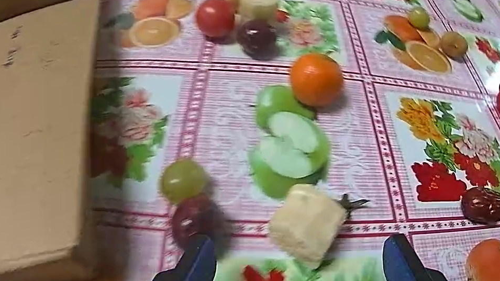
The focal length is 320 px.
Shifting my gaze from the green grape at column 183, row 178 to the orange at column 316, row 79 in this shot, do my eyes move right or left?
right
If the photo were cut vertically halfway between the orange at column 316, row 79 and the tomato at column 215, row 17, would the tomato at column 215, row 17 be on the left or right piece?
left
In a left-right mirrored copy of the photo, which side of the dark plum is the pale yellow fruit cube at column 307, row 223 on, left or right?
left
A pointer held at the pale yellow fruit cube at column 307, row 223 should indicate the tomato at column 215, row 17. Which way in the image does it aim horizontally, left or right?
left
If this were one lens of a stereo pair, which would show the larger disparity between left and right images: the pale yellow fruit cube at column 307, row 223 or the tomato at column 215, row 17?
the pale yellow fruit cube
